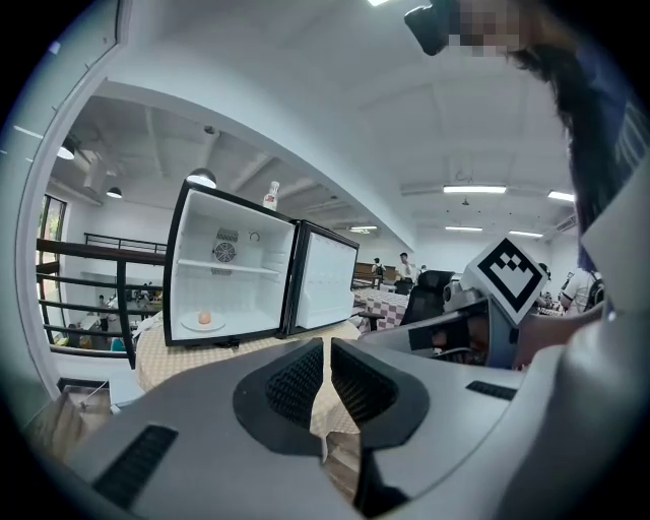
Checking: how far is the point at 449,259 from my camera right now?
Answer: roughly 4.68 m
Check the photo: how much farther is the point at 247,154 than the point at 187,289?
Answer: roughly 2.37 m
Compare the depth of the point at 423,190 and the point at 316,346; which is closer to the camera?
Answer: the point at 316,346
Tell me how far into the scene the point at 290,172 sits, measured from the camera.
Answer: roughly 3.44 m
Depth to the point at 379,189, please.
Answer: roughly 2.93 m
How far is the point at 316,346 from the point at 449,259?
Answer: roughly 6.39 m
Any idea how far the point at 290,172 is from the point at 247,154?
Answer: roughly 1.11 m
